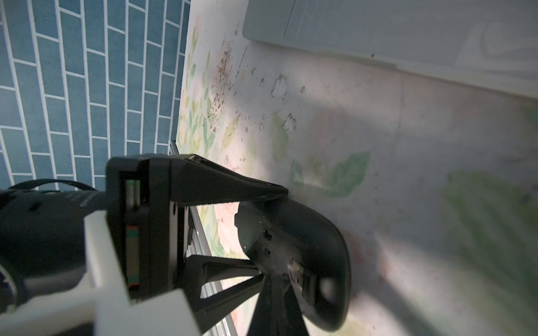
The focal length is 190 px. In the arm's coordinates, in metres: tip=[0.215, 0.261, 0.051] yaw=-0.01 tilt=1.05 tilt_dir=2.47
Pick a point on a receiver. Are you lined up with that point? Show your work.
Receiver: at (294, 268)
Where the gripper would land if lowered straight down: (302, 271)
Offset right in the picture: about -0.006 m
Offset up in the picture: about -0.001 m
Picture right, in the arm's axes = (cos(yaw), sin(yaw)) = (cos(-0.01), sin(-0.01)) = (1.000, -0.010)
Picture up, in the arm's axes = (-sin(yaw), cos(yaw)) = (0.010, 1.000)
Move = offset right * picture right + offset up * picture up = -0.006 * (1.000, -0.010) + (-0.001) * (0.010, 1.000) = (-0.006, -0.001) m
New position = tip + move = (0.215, 0.261) + (-0.006, -0.001) = (0.209, 0.260) m
Length of the move = sqrt((-0.006)^2 + (-0.001)^2) = 0.006 m
Lined up (within 0.02 m)? 0.006 < 0.02, so yes
